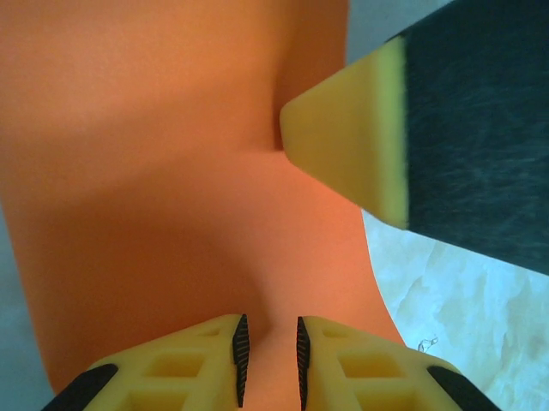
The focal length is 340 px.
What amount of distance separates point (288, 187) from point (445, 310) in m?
0.101

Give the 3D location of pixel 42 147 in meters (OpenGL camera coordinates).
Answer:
(-0.047, 0.013, -0.070)

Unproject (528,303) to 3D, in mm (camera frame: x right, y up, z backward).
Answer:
(153, -56, -196)

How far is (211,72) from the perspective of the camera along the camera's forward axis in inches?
3.46

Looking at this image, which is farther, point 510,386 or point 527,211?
point 510,386

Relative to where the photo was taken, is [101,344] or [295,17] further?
[295,17]

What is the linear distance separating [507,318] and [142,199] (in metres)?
0.199

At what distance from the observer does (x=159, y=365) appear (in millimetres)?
69

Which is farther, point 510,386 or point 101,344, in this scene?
point 510,386

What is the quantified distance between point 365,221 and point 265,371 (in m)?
0.060

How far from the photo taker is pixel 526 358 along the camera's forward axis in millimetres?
197

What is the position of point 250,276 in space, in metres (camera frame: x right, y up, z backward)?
(-0.005, -0.020, -0.097)

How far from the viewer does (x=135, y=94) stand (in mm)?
79

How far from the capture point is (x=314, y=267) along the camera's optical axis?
0.354ft

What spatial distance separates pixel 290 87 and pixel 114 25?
1.91 inches

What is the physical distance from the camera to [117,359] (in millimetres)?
66

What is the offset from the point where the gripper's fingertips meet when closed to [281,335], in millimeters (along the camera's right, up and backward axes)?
(3, -4, -7)

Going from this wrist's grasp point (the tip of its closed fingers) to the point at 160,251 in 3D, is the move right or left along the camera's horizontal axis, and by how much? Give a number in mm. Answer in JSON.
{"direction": "left", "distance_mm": 28}

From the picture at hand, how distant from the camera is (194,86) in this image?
3.38 inches

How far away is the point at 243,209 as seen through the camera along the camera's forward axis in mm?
96

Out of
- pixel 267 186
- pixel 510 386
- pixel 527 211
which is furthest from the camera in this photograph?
pixel 510 386

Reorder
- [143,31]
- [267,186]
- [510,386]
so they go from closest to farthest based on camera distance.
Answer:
[143,31]
[267,186]
[510,386]

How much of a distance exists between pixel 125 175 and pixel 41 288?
0.098 ft

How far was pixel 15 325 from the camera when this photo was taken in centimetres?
6.8

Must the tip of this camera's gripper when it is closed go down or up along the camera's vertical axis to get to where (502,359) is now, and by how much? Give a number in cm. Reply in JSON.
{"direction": "down", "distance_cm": 4.8}

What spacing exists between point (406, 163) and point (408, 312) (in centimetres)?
9.5

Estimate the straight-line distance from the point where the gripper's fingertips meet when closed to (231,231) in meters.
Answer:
0.030
